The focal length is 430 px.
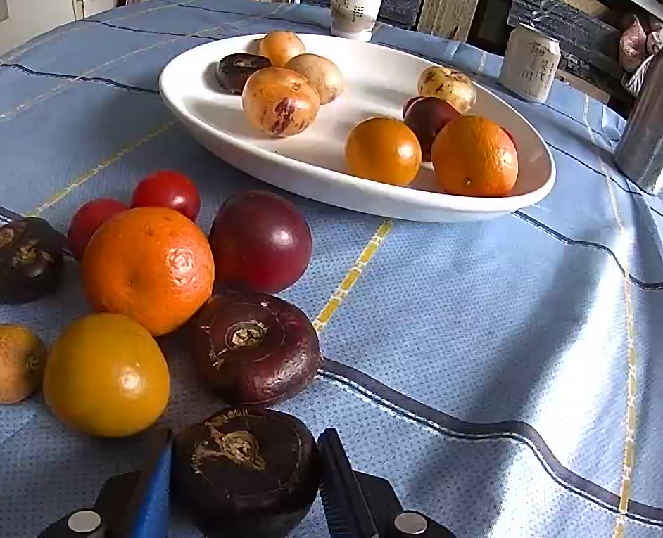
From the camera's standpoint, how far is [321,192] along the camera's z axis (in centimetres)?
18.4

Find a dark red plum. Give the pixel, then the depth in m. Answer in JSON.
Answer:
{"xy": [260, 241], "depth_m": 0.148}

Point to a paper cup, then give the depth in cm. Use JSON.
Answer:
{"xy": [357, 8], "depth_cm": 47.2}

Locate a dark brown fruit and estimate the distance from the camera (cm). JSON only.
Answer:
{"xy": [245, 475], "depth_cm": 9.3}

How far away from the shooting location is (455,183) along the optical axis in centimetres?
21.6

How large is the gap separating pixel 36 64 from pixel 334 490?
0.496 m

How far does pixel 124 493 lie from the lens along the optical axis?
74 millimetres

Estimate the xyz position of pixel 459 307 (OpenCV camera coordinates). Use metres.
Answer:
(0.057, 0.016, 0.186)

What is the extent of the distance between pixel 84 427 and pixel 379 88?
0.331m

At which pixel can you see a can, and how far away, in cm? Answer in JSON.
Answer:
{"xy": [533, 62], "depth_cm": 42.7}

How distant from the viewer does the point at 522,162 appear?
0.871ft

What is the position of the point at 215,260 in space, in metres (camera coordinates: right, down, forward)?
(-0.041, -0.003, 0.152)

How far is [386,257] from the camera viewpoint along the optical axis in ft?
0.656

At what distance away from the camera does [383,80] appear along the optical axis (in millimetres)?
350

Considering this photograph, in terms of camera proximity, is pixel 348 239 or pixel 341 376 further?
pixel 348 239

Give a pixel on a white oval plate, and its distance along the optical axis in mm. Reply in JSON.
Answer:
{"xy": [318, 169], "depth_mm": 171}

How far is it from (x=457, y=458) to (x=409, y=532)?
6.9 centimetres

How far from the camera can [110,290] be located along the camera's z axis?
118 mm

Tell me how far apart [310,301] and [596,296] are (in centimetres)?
16.0

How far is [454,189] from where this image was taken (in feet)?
0.718

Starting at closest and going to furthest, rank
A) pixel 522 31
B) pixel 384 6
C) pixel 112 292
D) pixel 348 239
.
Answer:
1. pixel 112 292
2. pixel 348 239
3. pixel 522 31
4. pixel 384 6

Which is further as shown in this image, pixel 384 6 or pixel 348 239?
pixel 384 6
